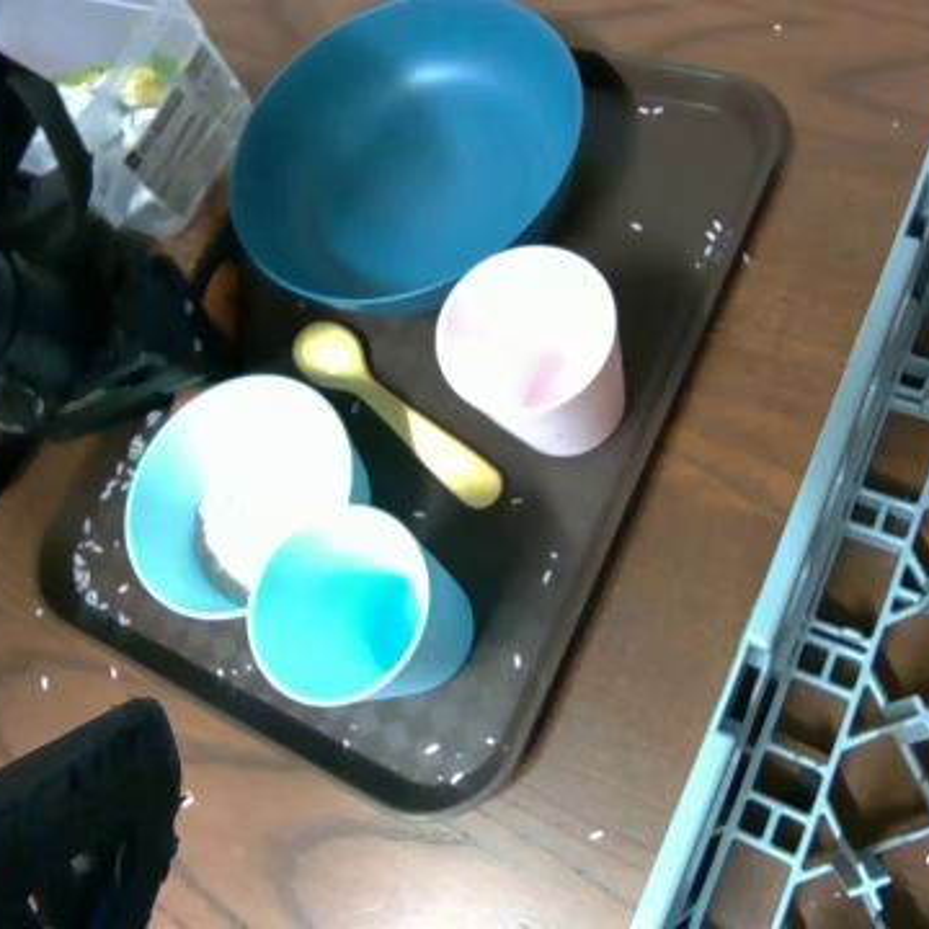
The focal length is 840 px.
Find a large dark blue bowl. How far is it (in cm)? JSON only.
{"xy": [406, 153], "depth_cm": 50.0}
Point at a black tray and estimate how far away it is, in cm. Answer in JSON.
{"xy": [687, 125], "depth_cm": 46.3}
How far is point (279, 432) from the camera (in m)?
0.42
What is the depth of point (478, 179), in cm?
48.1
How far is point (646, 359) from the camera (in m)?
0.42
